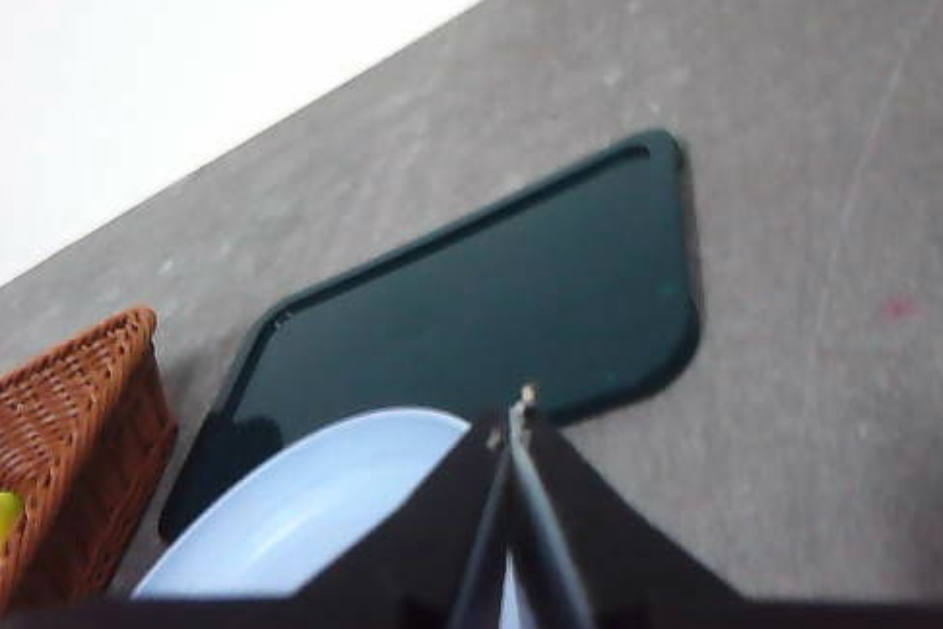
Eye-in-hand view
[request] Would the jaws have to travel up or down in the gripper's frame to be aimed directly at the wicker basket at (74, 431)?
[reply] down
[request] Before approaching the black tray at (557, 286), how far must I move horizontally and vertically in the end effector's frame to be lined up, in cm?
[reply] right 2.0, then down 7.2
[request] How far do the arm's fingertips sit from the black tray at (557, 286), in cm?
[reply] 24.8
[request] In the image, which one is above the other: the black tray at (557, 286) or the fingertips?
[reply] the black tray at (557, 286)
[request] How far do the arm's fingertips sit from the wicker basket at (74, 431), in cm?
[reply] 33.6
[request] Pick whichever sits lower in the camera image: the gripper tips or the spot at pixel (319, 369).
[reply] the gripper tips
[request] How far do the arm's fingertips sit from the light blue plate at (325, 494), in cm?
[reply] 24.1
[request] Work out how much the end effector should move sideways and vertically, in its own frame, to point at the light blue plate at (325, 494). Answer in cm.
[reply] left 7.3, then down 13.8
